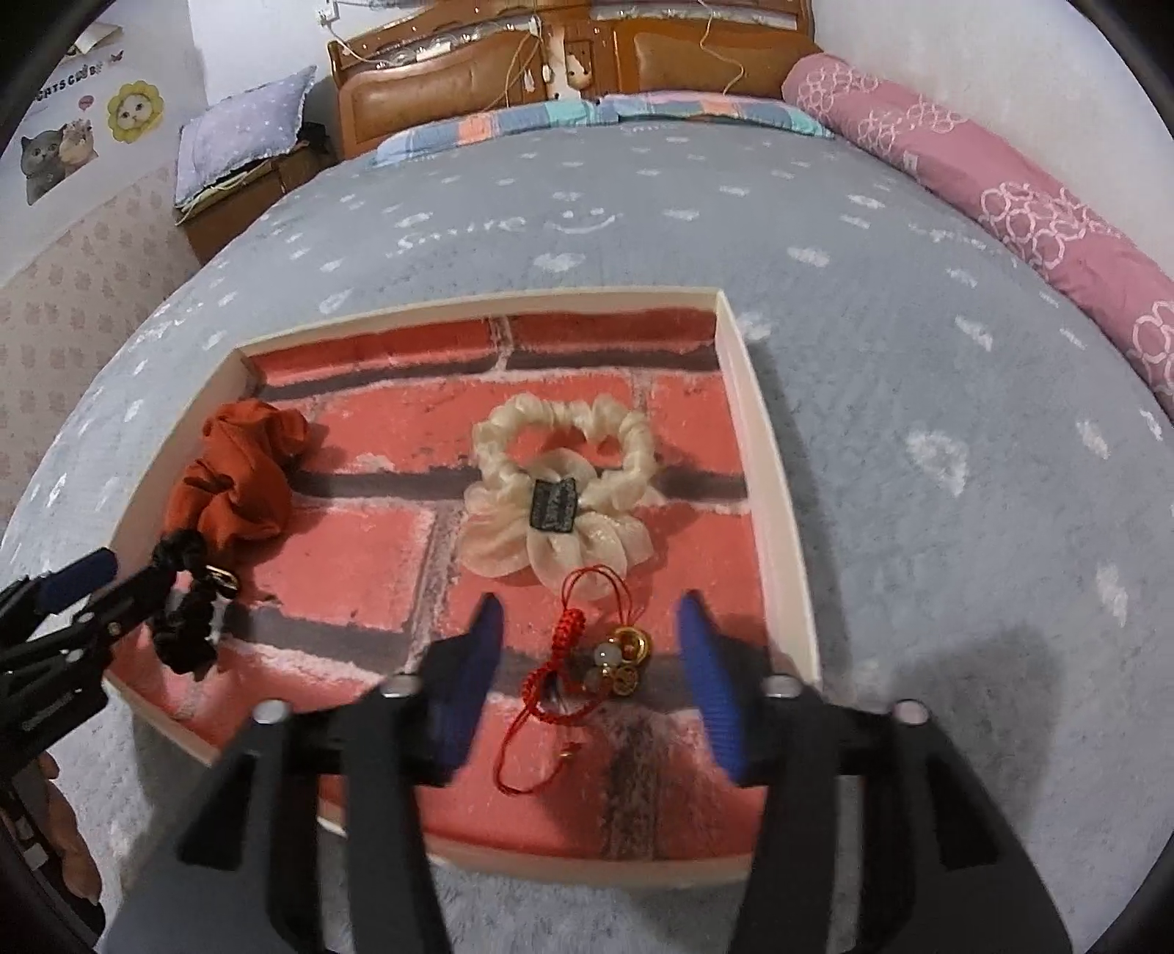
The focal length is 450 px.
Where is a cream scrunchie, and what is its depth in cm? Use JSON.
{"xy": [499, 541], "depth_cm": 14.8}
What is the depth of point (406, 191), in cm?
61.0
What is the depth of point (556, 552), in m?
0.14
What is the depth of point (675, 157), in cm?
58.5
